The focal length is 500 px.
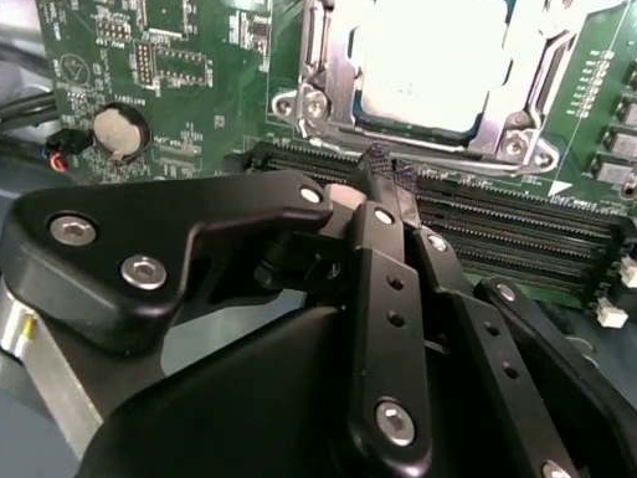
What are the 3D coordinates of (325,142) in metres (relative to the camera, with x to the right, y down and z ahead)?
(0.003, -0.036, 0.181)

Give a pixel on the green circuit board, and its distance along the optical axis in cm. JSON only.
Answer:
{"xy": [170, 34], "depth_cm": 17.3}

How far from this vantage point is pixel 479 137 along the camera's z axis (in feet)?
0.529

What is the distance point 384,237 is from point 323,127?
0.078 metres

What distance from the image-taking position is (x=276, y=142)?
189 millimetres

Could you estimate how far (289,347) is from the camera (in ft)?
0.257

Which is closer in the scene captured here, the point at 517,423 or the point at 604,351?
the point at 517,423

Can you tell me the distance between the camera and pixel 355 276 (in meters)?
0.092

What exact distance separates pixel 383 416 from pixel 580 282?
15.7cm

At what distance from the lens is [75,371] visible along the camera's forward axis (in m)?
0.068

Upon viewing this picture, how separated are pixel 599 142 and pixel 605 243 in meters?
0.040

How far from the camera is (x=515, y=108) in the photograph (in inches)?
6.05

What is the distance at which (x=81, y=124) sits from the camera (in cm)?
20.5

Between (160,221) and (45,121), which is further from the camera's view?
(45,121)

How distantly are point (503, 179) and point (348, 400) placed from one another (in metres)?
0.134

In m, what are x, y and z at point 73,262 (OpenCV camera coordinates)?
(-0.034, 0.003, 0.069)

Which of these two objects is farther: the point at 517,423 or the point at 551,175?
the point at 551,175

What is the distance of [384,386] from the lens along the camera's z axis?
0.221 feet
